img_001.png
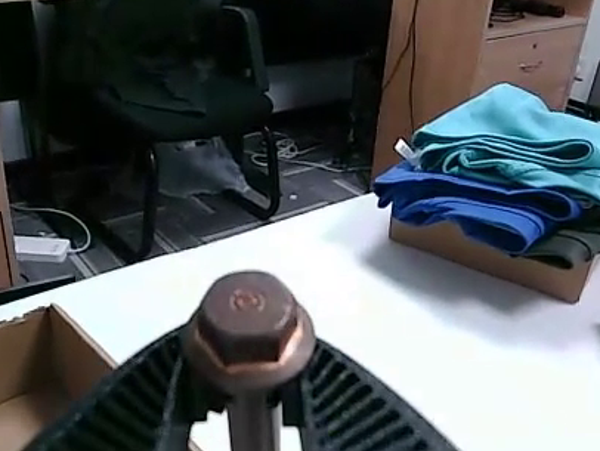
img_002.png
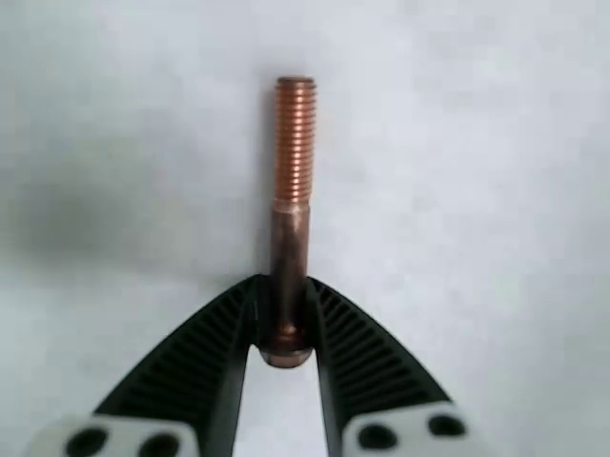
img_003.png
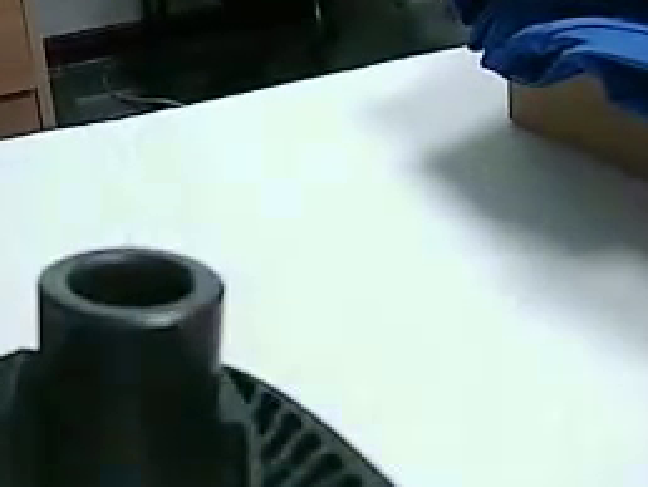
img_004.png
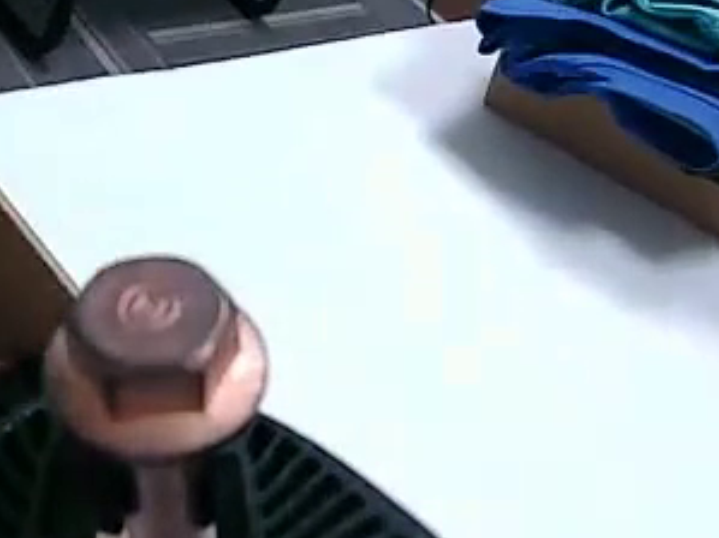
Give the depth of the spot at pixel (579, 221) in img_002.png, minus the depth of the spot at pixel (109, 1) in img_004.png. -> -1.46 m
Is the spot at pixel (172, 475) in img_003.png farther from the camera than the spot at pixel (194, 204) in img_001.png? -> no
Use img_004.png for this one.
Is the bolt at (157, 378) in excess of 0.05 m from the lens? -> yes
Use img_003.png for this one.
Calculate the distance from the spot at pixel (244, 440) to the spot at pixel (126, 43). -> 1.68 m
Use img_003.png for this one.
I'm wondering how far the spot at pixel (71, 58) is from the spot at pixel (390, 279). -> 1.47 m
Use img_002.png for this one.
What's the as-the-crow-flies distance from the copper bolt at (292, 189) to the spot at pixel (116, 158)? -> 0.05 m
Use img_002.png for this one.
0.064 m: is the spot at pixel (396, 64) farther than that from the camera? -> yes
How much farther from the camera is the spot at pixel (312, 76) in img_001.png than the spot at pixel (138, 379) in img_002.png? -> 2.15 m
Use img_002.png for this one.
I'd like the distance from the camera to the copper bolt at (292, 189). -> 0.12 m
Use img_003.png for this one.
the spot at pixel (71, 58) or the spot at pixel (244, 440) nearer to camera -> the spot at pixel (244, 440)
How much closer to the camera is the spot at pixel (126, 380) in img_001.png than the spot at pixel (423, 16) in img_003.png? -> 1.67 m
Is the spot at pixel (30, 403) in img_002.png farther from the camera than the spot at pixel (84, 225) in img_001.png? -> no
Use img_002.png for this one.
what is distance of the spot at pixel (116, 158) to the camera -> 0.12 m
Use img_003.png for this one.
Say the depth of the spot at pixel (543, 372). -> 0.32 m
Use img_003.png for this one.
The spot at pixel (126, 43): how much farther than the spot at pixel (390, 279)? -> 1.39 m
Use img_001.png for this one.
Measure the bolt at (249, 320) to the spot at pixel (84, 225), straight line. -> 1.56 m
